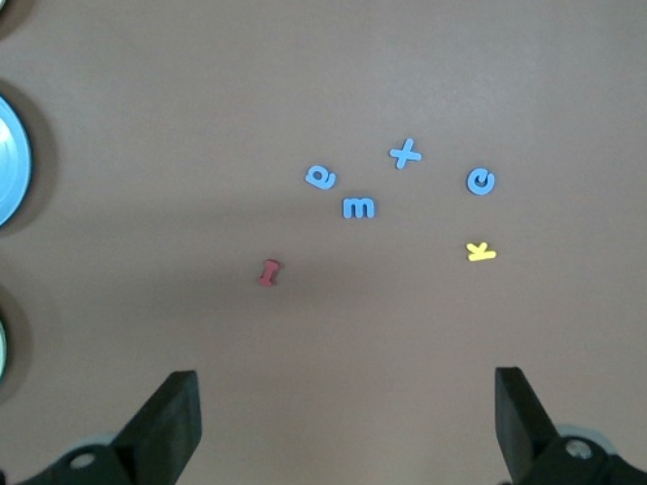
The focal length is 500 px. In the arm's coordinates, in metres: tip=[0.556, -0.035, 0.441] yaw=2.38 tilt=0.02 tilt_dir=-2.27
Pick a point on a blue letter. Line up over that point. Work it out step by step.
Blue letter: pixel (357, 206)
Going straight down, the gripper lands at: (369, 206)
Error right in the image: about -0.015 m
Error up in the image: about 0.000 m
Image right, in the arm's axes = (cos(yaw), sin(yaw)) = (cos(2.38), sin(2.38)) = (-0.724, 0.690)
Image up, in the arm's axes = (-sin(yaw), cos(yaw)) = (-0.690, -0.724)
Move = error right * image right + error up * image up = -0.015 * (-0.724, 0.690) + 0.000 * (-0.690, -0.724) = (0.011, -0.010) m
Target = tip + move = (0.556, -0.035) + (0.011, -0.010) = (0.567, -0.045) m
Length of the move = sqrt(0.011^2 + (-0.010)^2) = 0.015 m
Already lined up (within 0.02 m)? 0.015 < 0.02, so yes
